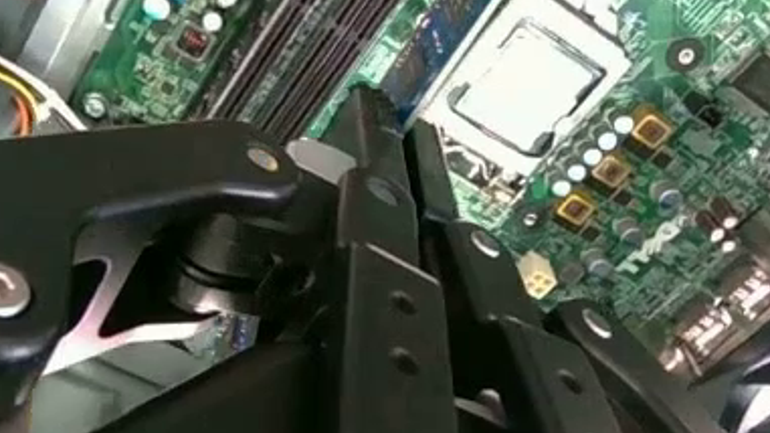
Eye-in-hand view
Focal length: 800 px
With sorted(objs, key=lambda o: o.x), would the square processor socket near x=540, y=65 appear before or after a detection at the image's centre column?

after

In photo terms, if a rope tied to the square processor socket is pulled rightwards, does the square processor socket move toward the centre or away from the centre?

away from the centre

